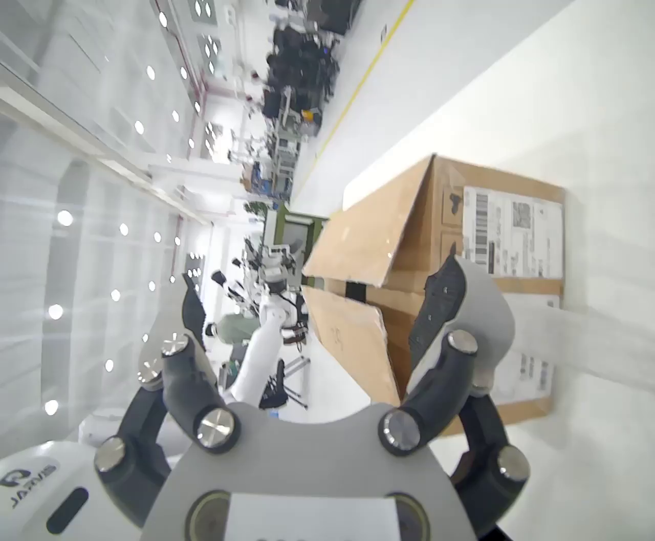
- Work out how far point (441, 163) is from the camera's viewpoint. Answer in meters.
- Roughly 0.197 m from the viewpoint.
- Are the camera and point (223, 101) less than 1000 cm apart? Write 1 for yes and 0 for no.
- 1
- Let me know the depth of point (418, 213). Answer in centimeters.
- 21.2 cm or so.
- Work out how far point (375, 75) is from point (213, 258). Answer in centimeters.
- Approximately 556.2 cm.
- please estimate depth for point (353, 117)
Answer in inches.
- Maybe 116.5 in.
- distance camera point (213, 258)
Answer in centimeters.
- Its depth is about 646.7 cm.
